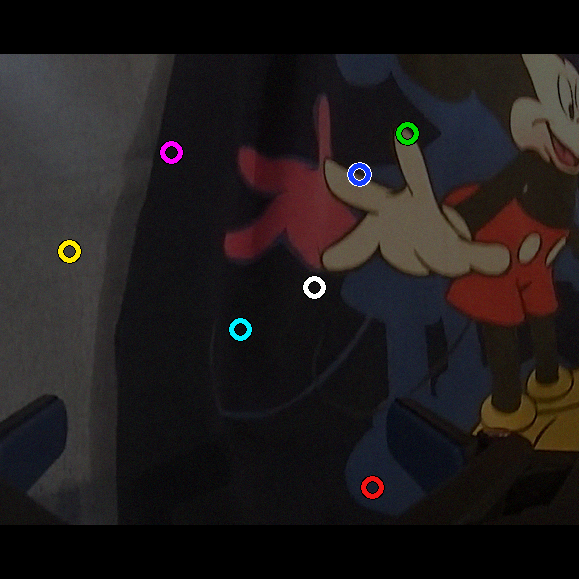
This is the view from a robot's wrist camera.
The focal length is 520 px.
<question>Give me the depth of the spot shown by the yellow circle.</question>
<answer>20.2 centimetres</answer>
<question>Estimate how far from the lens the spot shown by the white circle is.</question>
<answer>23.3 centimetres</answer>
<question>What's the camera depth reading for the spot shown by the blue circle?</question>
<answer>25.3 centimetres</answer>
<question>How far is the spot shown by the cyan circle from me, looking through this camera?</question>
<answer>21.9 centimetres</answer>
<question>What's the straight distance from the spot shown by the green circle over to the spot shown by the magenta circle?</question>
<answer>12.6 centimetres</answer>
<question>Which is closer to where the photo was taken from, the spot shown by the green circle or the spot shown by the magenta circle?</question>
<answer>the spot shown by the magenta circle</answer>
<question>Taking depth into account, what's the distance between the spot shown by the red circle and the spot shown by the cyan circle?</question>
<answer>9.2 centimetres</answer>
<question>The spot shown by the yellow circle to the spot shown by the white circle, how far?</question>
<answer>10.6 centimetres</answer>
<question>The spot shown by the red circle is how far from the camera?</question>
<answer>22.0 centimetres</answer>
